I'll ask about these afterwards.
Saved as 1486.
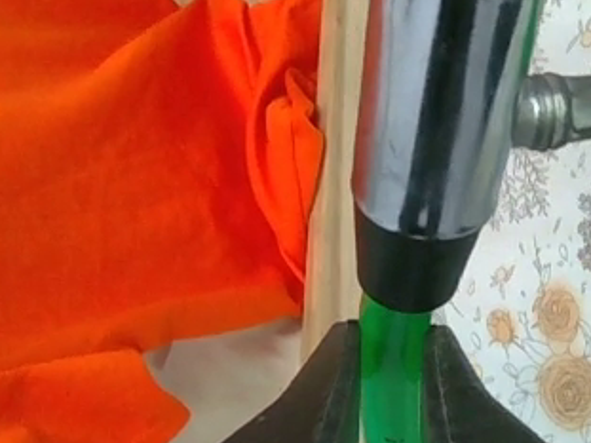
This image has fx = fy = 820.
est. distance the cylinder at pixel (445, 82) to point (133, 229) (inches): 16.0
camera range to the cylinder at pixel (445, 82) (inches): 3.9
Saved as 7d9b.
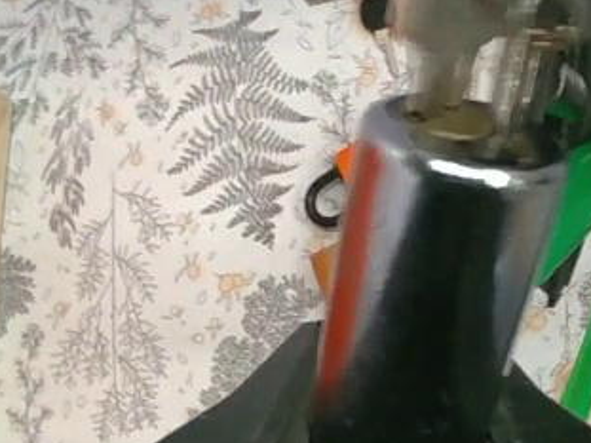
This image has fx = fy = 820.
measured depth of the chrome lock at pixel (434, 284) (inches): 3.2
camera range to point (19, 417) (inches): 21.2
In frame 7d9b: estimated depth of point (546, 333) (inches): 16.7
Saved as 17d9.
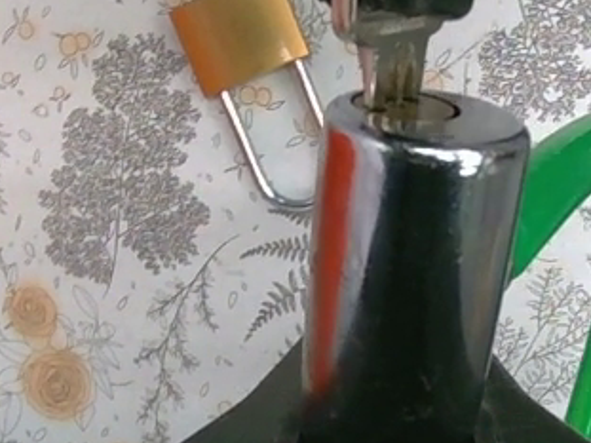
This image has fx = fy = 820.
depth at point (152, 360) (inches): 17.5
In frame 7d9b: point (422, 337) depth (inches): 3.3
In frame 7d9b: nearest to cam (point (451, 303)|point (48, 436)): point (451, 303)
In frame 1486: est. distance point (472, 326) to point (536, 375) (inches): 2.0
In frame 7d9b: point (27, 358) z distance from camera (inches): 21.4
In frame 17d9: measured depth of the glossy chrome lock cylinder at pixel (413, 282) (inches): 3.1
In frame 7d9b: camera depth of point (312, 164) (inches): 19.6
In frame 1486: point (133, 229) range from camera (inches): 19.2
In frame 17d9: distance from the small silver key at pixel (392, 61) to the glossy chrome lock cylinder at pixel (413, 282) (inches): 0.8
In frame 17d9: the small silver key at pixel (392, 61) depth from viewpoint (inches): 3.1
